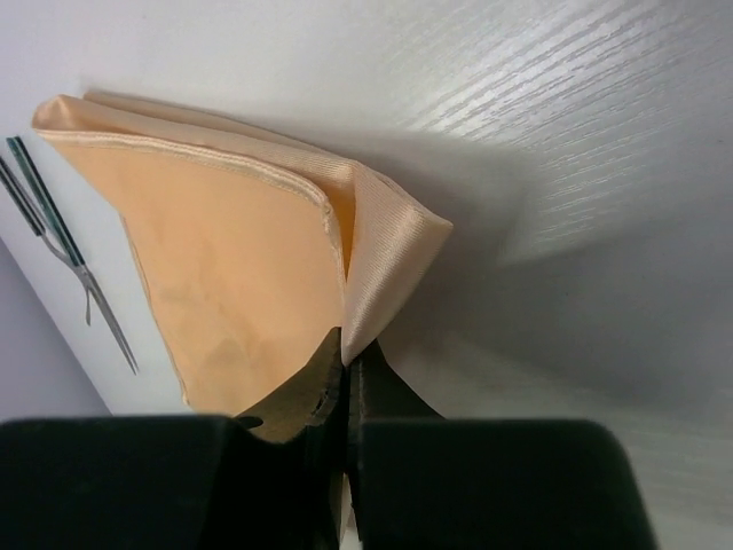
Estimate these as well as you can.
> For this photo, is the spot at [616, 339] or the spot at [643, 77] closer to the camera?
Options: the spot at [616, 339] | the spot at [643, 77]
the spot at [643, 77]
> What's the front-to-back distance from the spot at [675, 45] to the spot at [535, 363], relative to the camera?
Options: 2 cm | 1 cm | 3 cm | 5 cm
5 cm
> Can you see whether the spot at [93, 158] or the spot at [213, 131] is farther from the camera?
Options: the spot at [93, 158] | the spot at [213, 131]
the spot at [93, 158]
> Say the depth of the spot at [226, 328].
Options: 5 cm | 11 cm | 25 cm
25 cm
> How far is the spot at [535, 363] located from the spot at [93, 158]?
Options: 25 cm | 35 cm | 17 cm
25 cm
